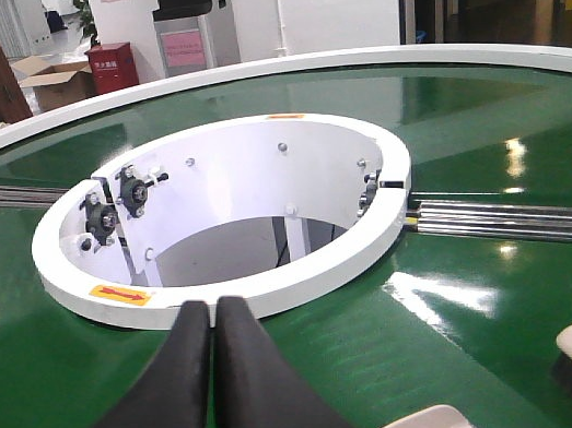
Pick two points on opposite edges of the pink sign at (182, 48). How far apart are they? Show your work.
Real span: about 20.3 cm
Edges: (181, 32), (185, 65)
Span in the image = sqrt((185 - 181)^2 + (65 - 32)^2) = 33 px
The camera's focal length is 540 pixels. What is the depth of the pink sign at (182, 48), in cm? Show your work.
Distance from the camera = focal length * real span / span in the image = 540 * 20.3 / 33 = 332.2 cm
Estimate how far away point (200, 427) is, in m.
0.075
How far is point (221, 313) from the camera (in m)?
0.104
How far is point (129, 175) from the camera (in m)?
1.036
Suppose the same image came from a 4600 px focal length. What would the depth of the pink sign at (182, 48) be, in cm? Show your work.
Distance from the camera = focal length * real span / span in the image = 4600 * 20.3 / 33 = 2829.7 cm
